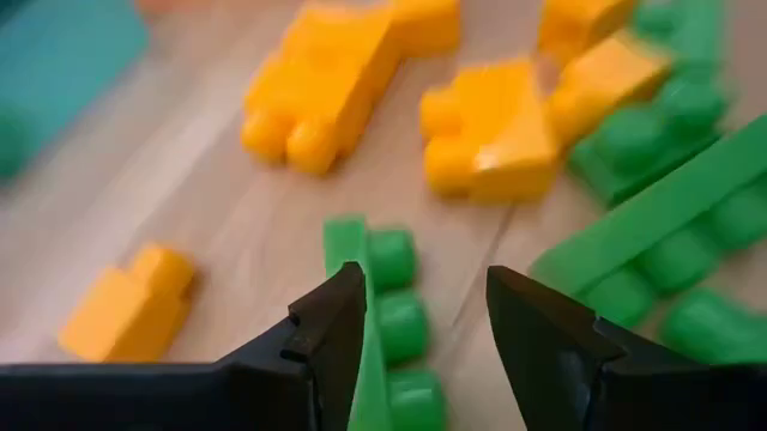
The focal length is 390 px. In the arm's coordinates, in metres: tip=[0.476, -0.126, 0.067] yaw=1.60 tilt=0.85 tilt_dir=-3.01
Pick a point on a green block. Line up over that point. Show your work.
Green block: pixel (402, 323)
Where the gripper would land: (427, 328)
Error right in the picture ≈ -0.010 m
Error up in the picture ≈ 0.001 m
Picture right, in the arm's axes = (cos(yaw), sin(yaw)) = (cos(1.60), sin(1.60)) = (-0.029, 1.000)
Picture up, in the arm's axes = (-sin(yaw), cos(yaw)) = (-1.000, -0.029)
Move = error right × picture right + error up × picture up = -0.010 × (-0.029, 1.000) + 0.001 × (-1.000, -0.029) = (-0.001, -0.010) m
Target = tip + move = (0.476, -0.126) + (-0.001, -0.010) = (0.475, -0.136) m
Length of the move = √((-0.001)² + (-0.010)²) = 0.010 m
Lined up to begin with (within 0.02 m)? 0.010 < 0.02, so yes
